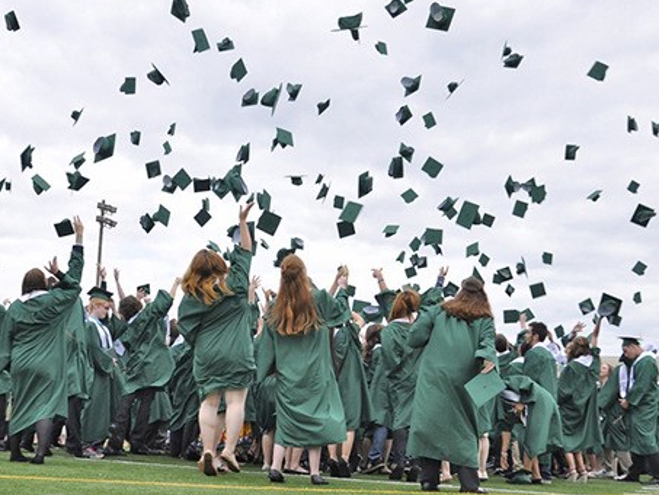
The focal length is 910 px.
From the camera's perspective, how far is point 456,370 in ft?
22.8

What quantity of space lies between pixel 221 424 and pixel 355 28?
17.7 feet

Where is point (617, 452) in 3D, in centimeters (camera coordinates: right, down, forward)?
(447, 317, 1408)

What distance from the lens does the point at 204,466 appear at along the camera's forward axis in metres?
7.67

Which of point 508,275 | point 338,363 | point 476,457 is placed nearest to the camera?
point 476,457

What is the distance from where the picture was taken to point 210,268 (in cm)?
806

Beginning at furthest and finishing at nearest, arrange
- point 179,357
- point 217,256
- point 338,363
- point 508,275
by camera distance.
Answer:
point 508,275
point 179,357
point 338,363
point 217,256

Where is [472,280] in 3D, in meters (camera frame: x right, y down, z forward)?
(1.13, 0.26, 7.21)

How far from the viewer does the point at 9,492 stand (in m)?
5.14

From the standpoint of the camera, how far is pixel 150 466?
8844 millimetres

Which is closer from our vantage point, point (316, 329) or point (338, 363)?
point (316, 329)

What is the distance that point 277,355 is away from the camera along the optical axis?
25.8 ft

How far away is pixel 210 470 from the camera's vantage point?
7.60m

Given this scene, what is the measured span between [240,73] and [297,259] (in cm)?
518

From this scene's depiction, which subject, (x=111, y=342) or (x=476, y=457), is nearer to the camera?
(x=476, y=457)

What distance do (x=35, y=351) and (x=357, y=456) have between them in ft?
13.9

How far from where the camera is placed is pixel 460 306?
23.1ft

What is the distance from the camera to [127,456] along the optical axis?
35.5 feet

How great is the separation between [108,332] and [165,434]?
2609 mm

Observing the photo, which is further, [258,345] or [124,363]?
[124,363]

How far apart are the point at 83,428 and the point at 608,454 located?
867cm

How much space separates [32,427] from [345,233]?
435 cm

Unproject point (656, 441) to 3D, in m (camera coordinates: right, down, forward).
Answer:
(4.81, 2.86, 13.34)
